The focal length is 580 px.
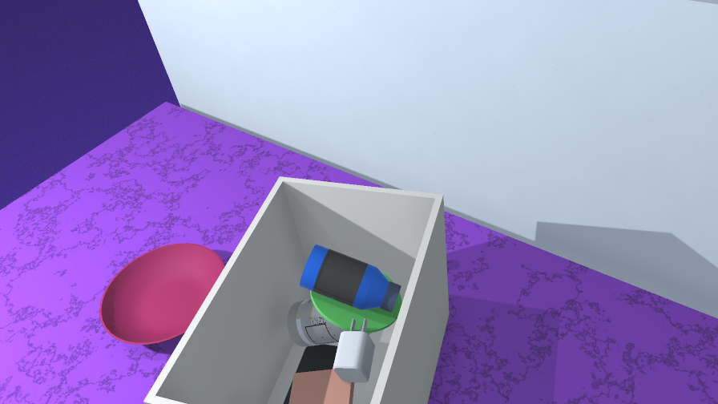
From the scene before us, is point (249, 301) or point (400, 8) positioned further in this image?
point (400, 8)

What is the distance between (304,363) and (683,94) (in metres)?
0.525

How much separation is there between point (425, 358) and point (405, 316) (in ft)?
0.484

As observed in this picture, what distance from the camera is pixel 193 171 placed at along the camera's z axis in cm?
110.4

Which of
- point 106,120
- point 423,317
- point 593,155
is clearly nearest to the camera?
point 423,317

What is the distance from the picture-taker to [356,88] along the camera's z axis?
94.2 cm

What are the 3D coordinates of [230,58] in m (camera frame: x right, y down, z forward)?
(-0.244, -0.273, 1.111)

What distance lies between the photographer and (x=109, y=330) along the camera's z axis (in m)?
0.803

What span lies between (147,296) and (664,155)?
2.403 feet

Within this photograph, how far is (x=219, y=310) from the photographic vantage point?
1.948 feet

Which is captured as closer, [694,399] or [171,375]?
[171,375]

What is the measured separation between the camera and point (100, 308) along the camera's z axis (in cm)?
83.4

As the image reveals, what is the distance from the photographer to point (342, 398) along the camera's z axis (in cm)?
56.5

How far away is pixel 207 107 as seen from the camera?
4.213ft

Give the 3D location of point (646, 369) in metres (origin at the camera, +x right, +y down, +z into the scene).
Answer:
(0.343, 0.199, 0.697)

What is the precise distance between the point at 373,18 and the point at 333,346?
45.4 cm

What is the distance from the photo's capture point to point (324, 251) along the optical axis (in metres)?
0.608
